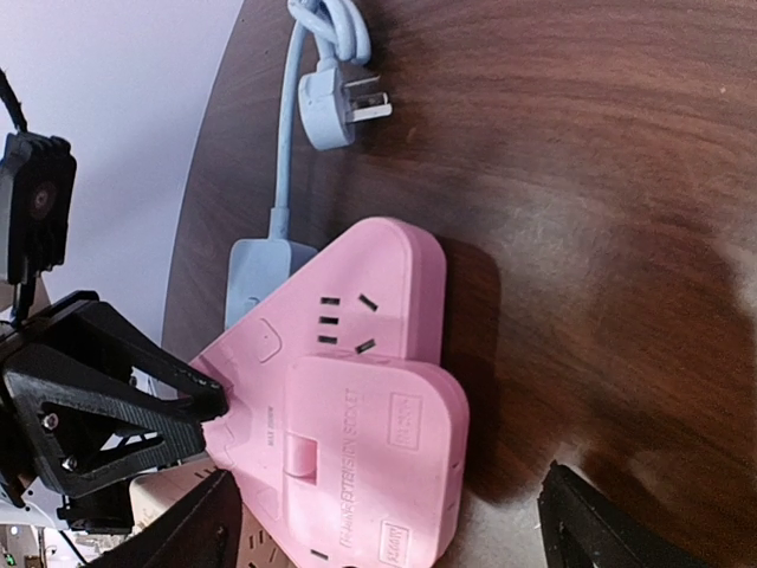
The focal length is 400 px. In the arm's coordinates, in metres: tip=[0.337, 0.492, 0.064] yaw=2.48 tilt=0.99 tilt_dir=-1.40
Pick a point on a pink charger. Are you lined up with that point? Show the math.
Pink charger: pixel (340, 438)
Where the gripper would land, going straight down: (397, 494)
Offset right in the image ≈ -0.017 m
Offset up in the image ≈ 0.013 m
Image right, in the arm's axes = (cos(yaw), sin(yaw)) = (cos(2.48), sin(2.48)) = (-0.789, 0.614)
Image up, in the arm's axes = (-sin(yaw), cos(yaw)) = (-0.614, -0.789)
Move = offset right × image right + offset up × image up = -0.017 × (-0.789, 0.614) + 0.013 × (-0.614, -0.789) = (0.005, -0.021) m
Target = tip + move = (0.337, 0.492) + (0.005, -0.021) = (0.342, 0.471) m
Length of the move = √(0.005² + (-0.021)²) = 0.022 m
Lined up (within 0.02 m)? 0.022 ≥ 0.02, so no
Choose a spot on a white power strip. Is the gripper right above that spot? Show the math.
White power strip: pixel (156, 491)
Where the gripper would land, going straight down: (397, 494)
Offset right in the image ≈ -0.108 m
Offset up in the image ≈ -0.027 m
Image right, in the arm's axes = (cos(yaw), sin(yaw)) = (cos(2.48), sin(2.48)) = (-0.789, 0.614)
Image up, in the arm's axes = (-sin(yaw), cos(yaw)) = (-0.614, -0.789)
Move = offset right × image right + offset up × image up = -0.108 × (-0.789, 0.614) + (-0.027) × (-0.614, -0.789) = (0.102, -0.045) m
Target = tip + move = (0.337, 0.492) + (0.102, -0.045) = (0.439, 0.447) m
Length of the move = √(0.102² + (-0.045)²) = 0.111 m
Lined up (within 0.02 m)? 0.111 ≥ 0.02, so no
